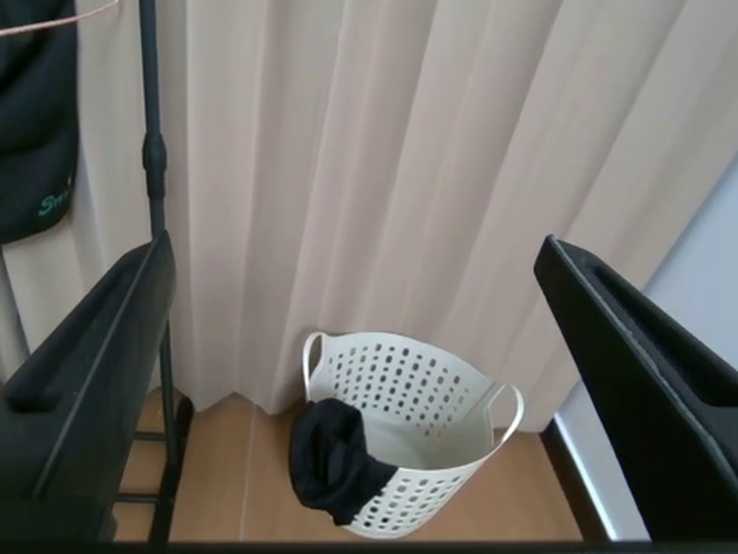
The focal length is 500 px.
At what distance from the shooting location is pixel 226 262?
3.563ft

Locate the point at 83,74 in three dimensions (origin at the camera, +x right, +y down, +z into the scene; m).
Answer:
(-0.465, -0.331, 0.775)

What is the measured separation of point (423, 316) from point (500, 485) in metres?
0.531

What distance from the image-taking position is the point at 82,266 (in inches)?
41.60

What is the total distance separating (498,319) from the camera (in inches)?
48.66

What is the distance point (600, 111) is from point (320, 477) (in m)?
0.858

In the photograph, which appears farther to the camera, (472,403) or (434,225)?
(472,403)

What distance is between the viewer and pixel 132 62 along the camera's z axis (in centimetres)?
82.2

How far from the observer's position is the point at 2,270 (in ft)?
3.143

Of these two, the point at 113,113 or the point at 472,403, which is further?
the point at 472,403

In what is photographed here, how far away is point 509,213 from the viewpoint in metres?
1.044

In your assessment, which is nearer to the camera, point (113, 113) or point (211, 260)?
point (113, 113)

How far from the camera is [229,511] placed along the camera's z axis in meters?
1.141

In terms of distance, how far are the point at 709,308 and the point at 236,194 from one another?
96.9 centimetres

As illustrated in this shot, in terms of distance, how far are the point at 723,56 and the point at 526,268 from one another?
1.628 feet

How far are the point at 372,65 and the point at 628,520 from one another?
3.737 ft

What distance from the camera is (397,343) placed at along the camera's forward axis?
128.3cm

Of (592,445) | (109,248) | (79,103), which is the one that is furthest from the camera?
(592,445)

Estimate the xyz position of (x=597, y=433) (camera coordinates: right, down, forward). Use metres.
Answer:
(0.576, 0.396, 1.330)

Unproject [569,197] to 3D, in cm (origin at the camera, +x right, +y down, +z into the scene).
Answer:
(39.2, -15.6, 103.1)

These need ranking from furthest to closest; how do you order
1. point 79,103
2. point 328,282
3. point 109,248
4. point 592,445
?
point 592,445 → point 328,282 → point 109,248 → point 79,103

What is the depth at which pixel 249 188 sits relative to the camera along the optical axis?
101.8 centimetres

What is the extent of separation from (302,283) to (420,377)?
1.418 feet
